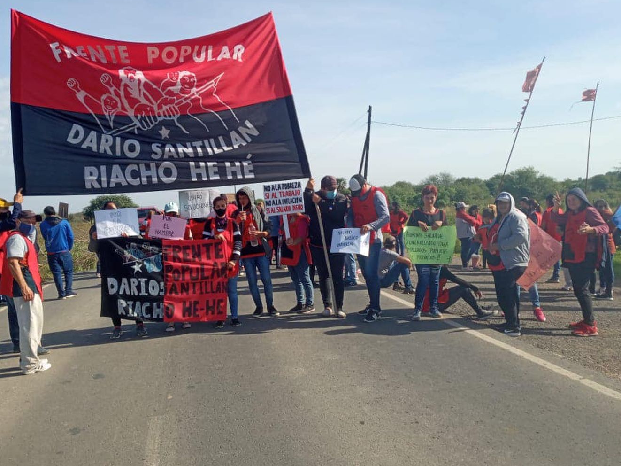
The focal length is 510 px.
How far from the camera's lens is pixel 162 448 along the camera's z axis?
12.0 feet

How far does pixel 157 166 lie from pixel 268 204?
1976 mm

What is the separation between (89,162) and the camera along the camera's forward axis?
6029mm

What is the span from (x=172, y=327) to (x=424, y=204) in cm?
420

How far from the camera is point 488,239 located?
7.32 meters

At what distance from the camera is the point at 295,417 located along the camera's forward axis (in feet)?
13.5

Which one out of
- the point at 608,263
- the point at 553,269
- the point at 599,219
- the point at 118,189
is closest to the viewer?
the point at 118,189

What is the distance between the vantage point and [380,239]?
745cm

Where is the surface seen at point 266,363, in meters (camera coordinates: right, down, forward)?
(-0.49, 1.44, 5.56)

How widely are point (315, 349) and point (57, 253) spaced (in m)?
7.62

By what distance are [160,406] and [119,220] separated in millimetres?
3205

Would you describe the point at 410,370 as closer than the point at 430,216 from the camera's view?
Yes

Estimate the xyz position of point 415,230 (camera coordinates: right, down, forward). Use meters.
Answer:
(1.60, -0.03, 7.75)

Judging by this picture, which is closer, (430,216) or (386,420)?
(386,420)

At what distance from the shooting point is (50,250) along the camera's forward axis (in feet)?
36.2

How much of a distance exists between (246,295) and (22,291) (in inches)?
212

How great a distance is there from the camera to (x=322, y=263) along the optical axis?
793cm

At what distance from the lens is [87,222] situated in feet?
141

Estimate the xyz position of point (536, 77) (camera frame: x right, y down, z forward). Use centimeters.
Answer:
(751, -516, 1718)

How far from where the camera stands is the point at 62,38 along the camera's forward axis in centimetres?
602

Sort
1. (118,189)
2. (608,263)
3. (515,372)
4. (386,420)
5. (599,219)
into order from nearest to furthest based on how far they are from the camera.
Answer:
1. (386,420)
2. (515,372)
3. (118,189)
4. (599,219)
5. (608,263)

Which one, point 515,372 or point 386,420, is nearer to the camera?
point 386,420

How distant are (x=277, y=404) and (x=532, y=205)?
9925 mm
